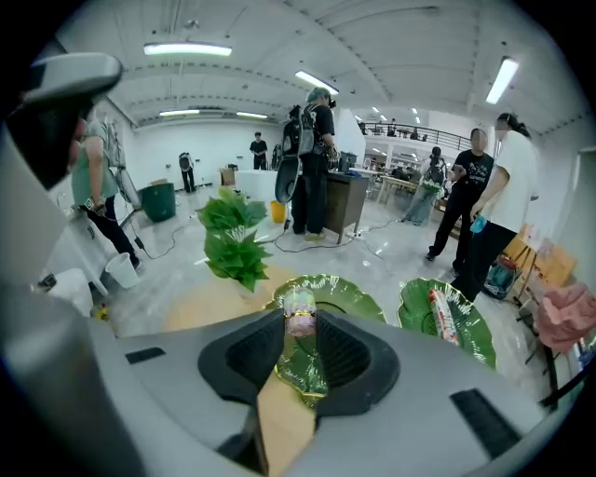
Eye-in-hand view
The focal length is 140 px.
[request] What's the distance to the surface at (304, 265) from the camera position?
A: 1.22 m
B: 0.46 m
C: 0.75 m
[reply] A
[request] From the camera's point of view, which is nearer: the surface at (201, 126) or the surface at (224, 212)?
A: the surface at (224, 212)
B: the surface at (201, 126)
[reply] A
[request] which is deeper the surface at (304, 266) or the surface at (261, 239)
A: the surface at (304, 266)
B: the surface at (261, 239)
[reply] B
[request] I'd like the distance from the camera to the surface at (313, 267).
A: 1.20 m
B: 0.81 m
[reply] A
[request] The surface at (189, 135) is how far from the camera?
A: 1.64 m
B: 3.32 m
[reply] B
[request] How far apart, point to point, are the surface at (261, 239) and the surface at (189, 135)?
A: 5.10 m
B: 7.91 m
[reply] A
